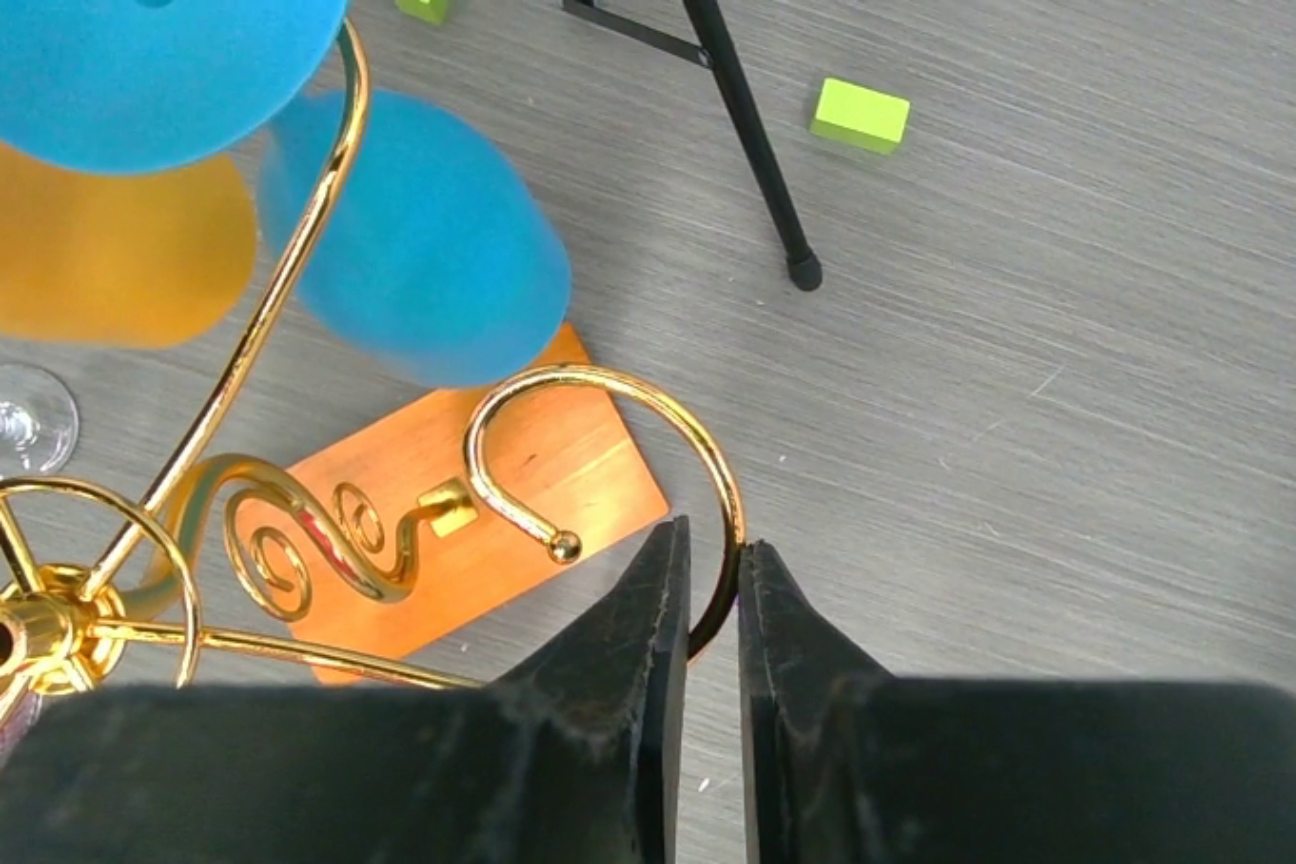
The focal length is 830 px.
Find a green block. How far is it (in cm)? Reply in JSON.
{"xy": [859, 118], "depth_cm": 46.1}
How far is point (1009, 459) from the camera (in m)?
0.491
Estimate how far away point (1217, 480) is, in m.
0.500
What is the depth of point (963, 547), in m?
0.489
